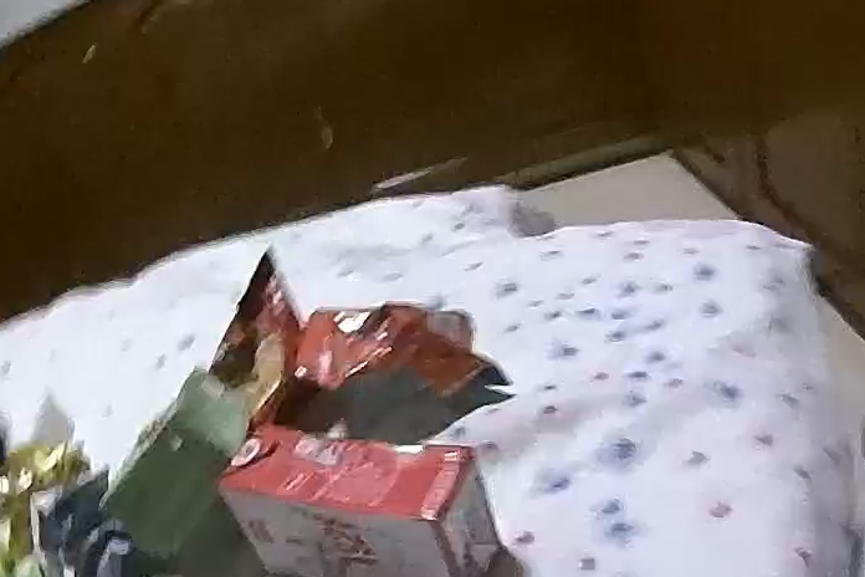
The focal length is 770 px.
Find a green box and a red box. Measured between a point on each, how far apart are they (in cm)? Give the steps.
Green box: at (182, 473), depth ≈ 25.9 cm
Red box: at (362, 504), depth ≈ 22.8 cm
Offset across the image ≈ 6.6 cm
Depth offset = 25.9 - 22.8 = 3.1 cm
Total distance = √(offset across the image² + depth offset²) = √(6.6² + 3.1²) = 7.3 cm
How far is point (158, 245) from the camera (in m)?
1.63
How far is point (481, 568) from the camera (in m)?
0.24
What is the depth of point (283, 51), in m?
1.42
